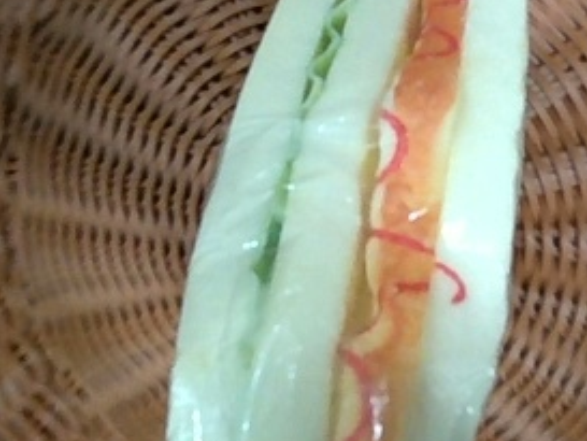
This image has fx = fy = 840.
(1) Which object lies further away from the lens, the spot at pixel (112, 272) or the spot at pixel (514, 50)?
Solution: Looks like the spot at pixel (112, 272).
(2) How far from the camera would you say the spot at pixel (315, 164) is? Give it in cm.
Solution: The camera is 12.6 cm from the spot at pixel (315, 164).
(3) Now determine: the spot at pixel (87, 248) or the spot at pixel (499, 218), which is farther from the camera?
Solution: The spot at pixel (87, 248) sits farther back.
(4) Which is the more distant of the spot at pixel (321, 110) and the spot at pixel (93, 278)?
Solution: The spot at pixel (93, 278) sits farther back.
(5) What's the length of the vector from the spot at pixel (315, 164) to the spot at pixel (514, 50)? Give it in cm.
Solution: It comes to 3.9 cm.
(6) What is the Euclidean distance between the spot at pixel (87, 248) and the spot at pixel (112, 272)? Give it in cm.
Solution: It's about 1.1 cm.
